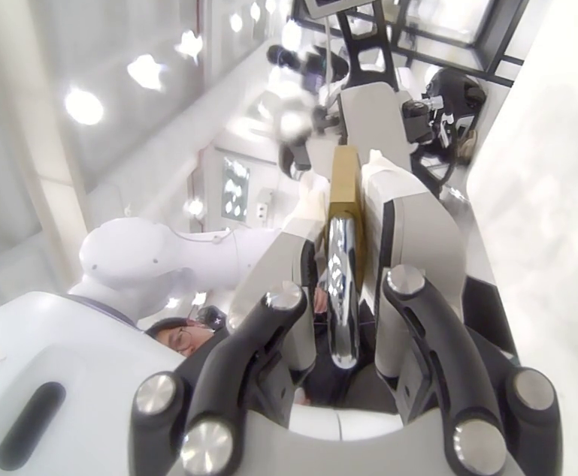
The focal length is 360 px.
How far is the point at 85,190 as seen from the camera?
3701 millimetres

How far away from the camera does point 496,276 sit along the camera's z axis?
393 millimetres

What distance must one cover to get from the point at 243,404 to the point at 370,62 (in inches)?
9.73

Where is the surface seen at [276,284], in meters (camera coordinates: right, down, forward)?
(-0.003, 0.012, 0.097)

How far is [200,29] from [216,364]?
5321 millimetres

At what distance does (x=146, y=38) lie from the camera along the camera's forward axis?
3916 mm

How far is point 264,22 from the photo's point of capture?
17.166 ft

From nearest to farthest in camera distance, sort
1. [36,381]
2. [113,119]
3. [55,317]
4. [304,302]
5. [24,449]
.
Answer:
1. [304,302]
2. [24,449]
3. [36,381]
4. [55,317]
5. [113,119]

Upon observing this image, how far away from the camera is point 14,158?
130.16 inches

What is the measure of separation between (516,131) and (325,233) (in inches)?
17.18

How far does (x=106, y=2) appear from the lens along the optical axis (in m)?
3.322

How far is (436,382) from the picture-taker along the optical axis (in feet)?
0.232

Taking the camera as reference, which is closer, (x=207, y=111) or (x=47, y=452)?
(x=47, y=452)

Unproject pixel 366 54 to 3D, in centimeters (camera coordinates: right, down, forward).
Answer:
(5.4, -13.5, 24.9)

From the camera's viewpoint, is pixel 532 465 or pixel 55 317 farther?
pixel 55 317

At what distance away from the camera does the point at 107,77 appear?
366.8 cm

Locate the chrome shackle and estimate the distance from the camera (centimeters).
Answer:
(340, 288), 10.6 centimeters

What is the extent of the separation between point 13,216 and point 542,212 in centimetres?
413.0
